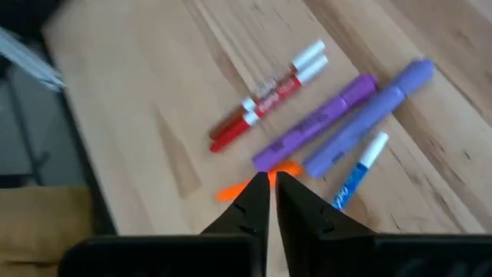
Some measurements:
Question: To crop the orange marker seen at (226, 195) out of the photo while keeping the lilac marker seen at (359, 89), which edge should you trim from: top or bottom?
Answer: bottom

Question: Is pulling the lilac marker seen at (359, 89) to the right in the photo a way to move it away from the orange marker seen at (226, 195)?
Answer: yes

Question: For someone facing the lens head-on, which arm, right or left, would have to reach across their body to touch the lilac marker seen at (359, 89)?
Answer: right

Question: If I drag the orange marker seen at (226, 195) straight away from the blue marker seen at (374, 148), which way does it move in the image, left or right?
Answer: left

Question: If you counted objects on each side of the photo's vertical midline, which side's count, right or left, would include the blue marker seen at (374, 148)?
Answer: right

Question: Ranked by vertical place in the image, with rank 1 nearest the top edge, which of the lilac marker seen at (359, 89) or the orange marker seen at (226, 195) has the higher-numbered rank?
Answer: the orange marker

